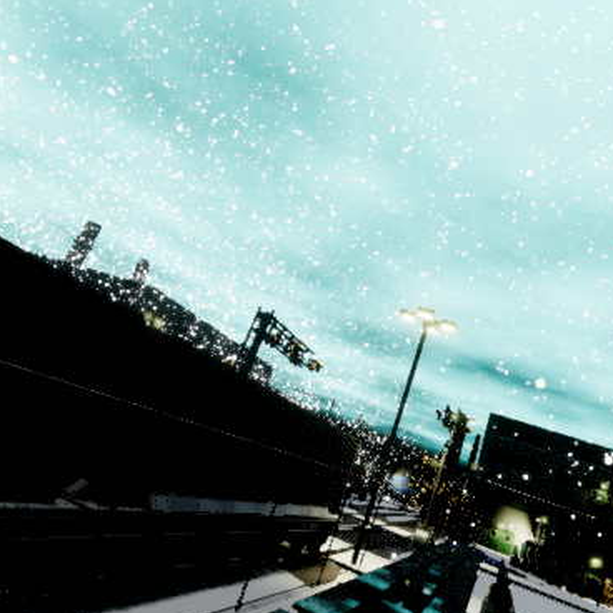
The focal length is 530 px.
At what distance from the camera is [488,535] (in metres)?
62.7

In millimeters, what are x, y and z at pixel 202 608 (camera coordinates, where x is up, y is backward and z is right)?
(-5548, -10708, -1855)

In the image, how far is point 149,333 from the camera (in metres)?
9.46

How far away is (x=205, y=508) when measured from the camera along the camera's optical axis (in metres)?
10.9

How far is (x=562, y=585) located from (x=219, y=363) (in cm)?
4814

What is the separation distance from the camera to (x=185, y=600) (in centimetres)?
1066

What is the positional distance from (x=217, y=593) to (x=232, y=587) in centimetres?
88

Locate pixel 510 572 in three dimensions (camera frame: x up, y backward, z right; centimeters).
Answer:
(-1933, -3936, 1511)

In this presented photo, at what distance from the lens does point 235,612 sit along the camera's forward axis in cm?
1136

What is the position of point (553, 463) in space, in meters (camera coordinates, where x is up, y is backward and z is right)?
(-18.70, -62.66, 29.80)

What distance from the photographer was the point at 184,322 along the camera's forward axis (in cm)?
7667

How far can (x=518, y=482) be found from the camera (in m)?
63.5

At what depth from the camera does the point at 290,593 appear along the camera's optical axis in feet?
46.5

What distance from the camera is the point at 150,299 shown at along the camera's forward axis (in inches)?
2737
